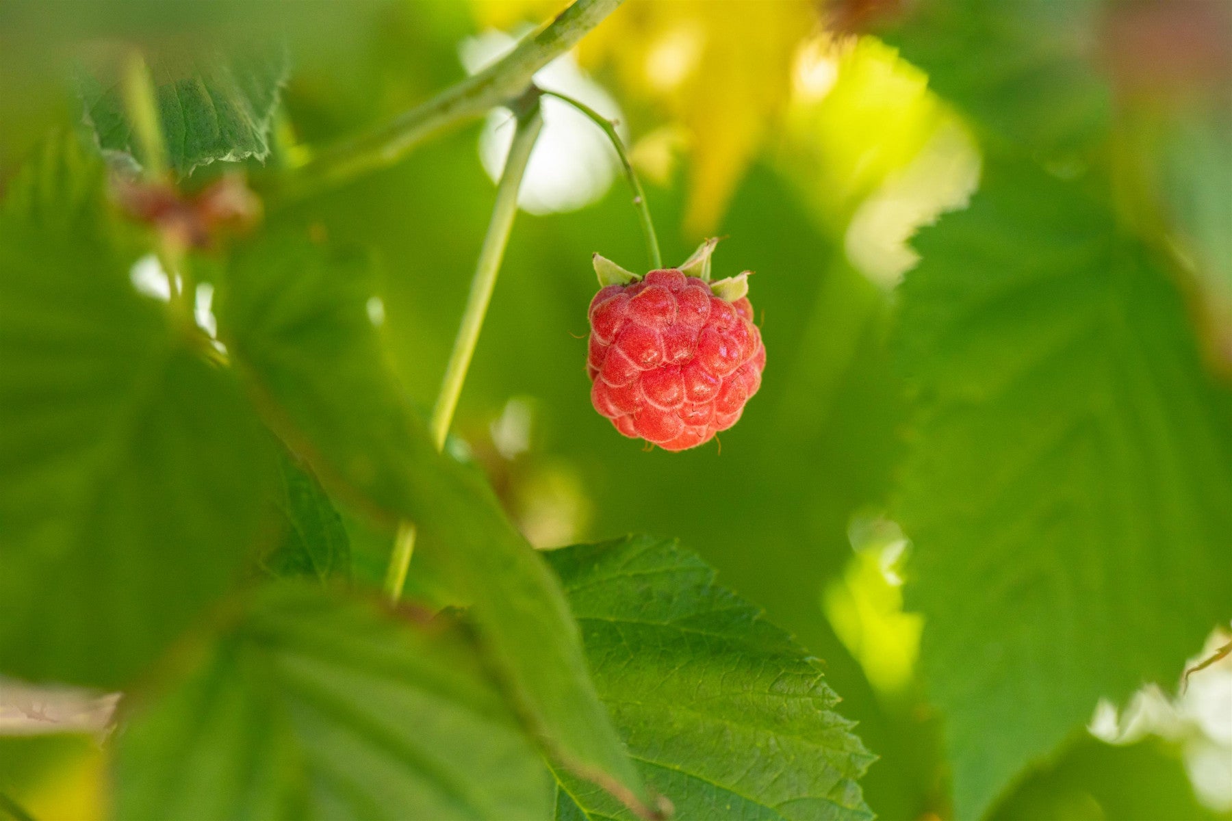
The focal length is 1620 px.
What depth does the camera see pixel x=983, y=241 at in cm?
22.7 cm.
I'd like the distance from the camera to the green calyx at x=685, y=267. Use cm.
17.2 cm.
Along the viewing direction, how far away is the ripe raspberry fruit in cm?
16.9 cm.
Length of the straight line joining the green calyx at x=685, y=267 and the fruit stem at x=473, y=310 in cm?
2.5 cm.
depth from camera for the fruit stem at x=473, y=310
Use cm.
16.0 cm.
